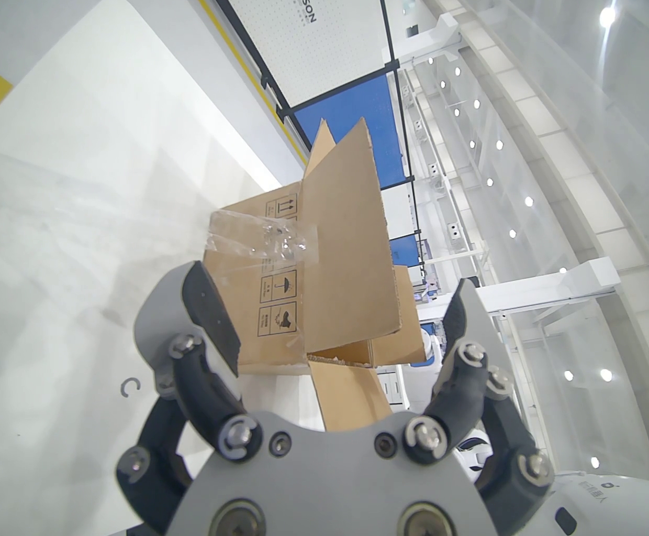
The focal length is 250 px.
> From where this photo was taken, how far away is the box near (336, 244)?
0.25 m
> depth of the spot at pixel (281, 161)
2.25 m
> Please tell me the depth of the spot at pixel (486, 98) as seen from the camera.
5.48 m
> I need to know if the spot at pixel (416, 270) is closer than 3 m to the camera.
no
